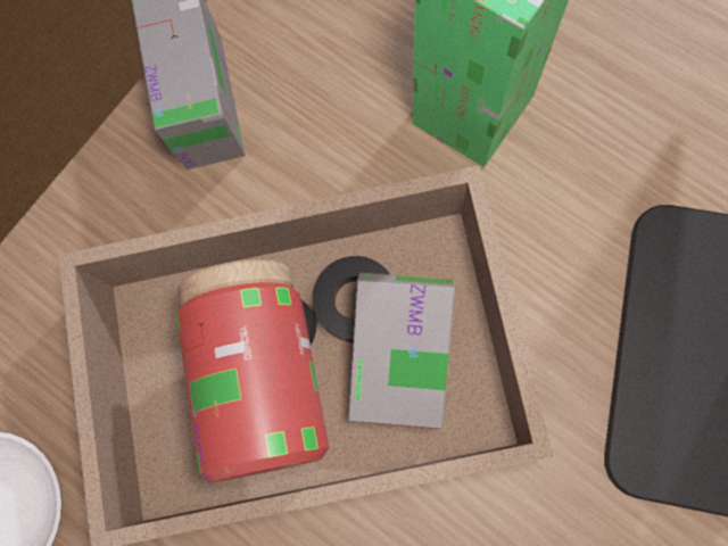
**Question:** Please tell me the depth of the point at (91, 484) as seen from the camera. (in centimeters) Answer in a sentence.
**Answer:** Measured from the camera, the point at (91, 484) is 49.0 cm away.

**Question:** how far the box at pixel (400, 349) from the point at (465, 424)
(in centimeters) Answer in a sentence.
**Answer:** The distance from the box at pixel (400, 349) to the point at (465, 424) is 8.5 cm.

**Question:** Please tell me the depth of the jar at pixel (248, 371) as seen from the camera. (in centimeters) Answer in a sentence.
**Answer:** Measured from the camera, the jar at pixel (248, 371) is 44.5 cm away.

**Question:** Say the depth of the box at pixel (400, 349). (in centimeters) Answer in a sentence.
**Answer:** The estimated depth of the box at pixel (400, 349) from the camera is 51.9 cm.

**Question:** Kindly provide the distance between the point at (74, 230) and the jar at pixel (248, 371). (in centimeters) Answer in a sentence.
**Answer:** The actual distance between the point at (74, 230) and the jar at pixel (248, 371) is close to 25.2 cm.

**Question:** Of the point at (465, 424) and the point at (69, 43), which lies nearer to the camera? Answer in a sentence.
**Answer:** Depth-wise, of the point at (465, 424) and the point at (69, 43), the nearer is the point at (465, 424).

